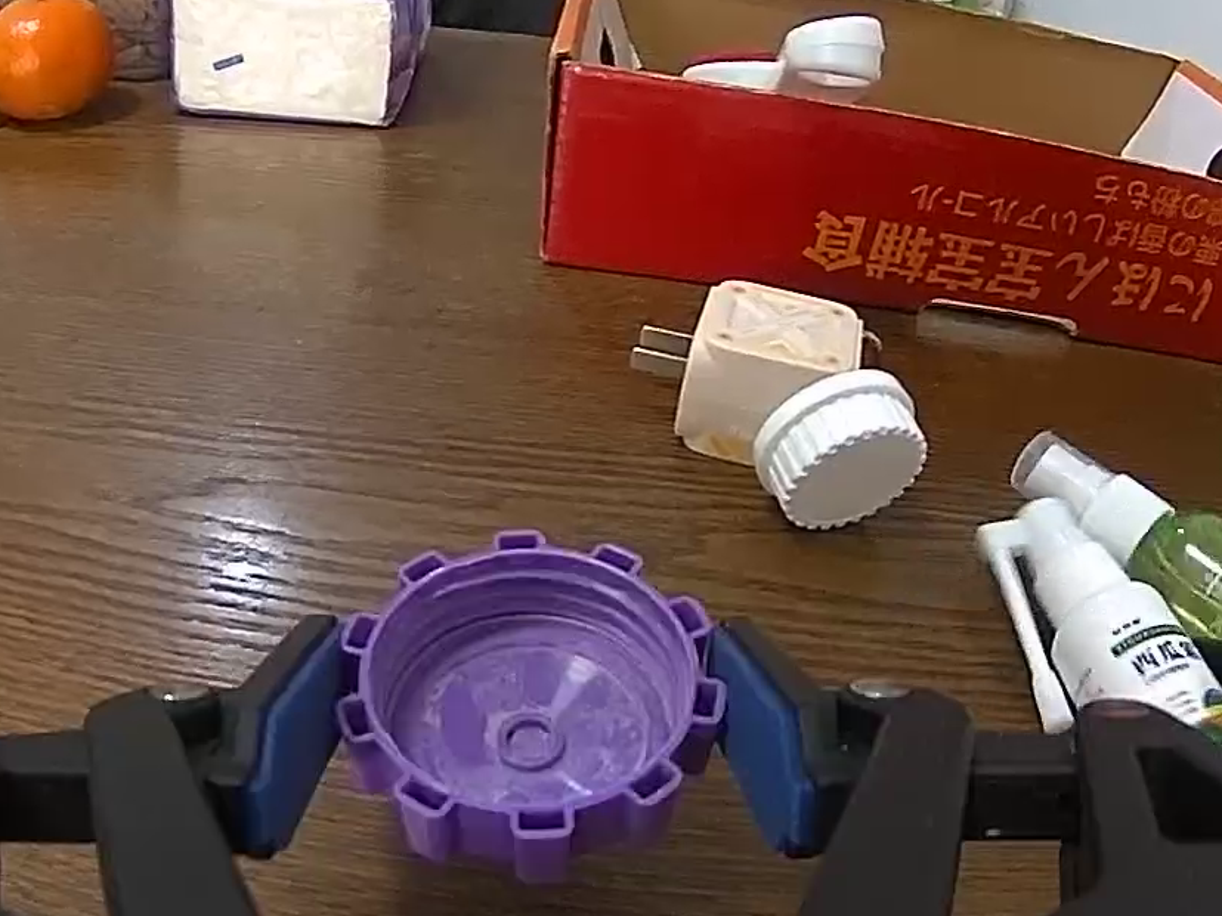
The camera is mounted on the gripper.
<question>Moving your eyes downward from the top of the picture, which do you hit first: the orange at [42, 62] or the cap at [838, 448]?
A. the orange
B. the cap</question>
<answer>A. the orange</answer>
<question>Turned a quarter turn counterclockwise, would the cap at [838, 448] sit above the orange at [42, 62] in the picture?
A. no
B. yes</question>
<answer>B. yes</answer>
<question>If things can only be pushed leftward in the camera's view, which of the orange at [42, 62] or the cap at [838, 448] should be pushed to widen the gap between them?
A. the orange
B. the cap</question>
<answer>A. the orange</answer>
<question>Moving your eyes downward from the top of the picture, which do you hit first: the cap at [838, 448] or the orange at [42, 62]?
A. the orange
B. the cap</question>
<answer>A. the orange</answer>
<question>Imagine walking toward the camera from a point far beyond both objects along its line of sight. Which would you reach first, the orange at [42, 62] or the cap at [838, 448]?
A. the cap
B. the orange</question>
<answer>B. the orange</answer>
